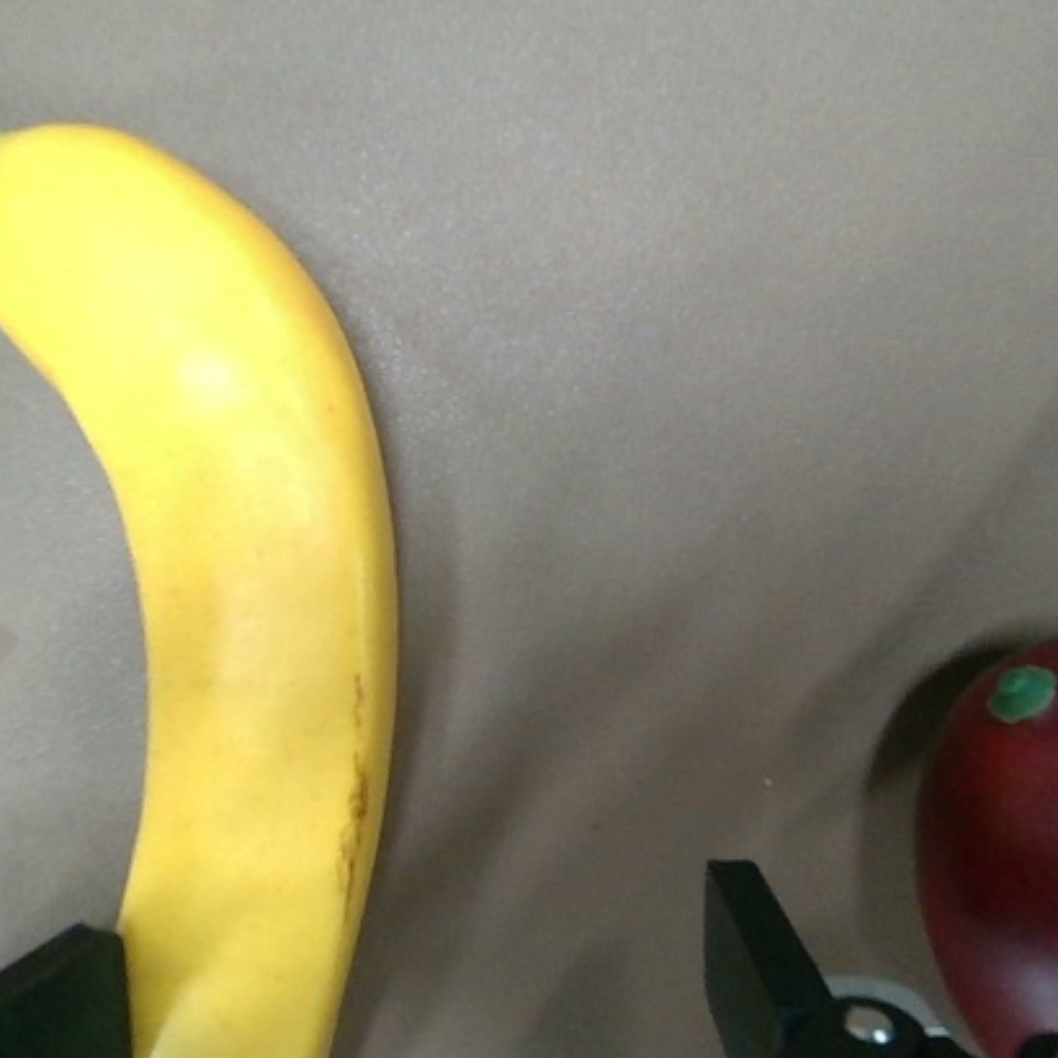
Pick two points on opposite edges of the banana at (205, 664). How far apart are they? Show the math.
Real size: about 13.0 cm
Edges: (25, 129), (331, 1039)
Apparent size = sqrt((331 - 25)^2 + (1039 - 129)^2) = 960 px
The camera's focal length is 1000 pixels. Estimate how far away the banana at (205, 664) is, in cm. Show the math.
Distance = focal length * real size / apparent size = 1000 * 13.0 / 960 = 13.5 cm
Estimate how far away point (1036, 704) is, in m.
0.135
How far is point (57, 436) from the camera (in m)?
0.160
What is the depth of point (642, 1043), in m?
0.165
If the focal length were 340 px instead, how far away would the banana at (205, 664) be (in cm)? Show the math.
Distance = focal length * real size / apparent size = 340 * 13.0 / 960 = 4.6 cm
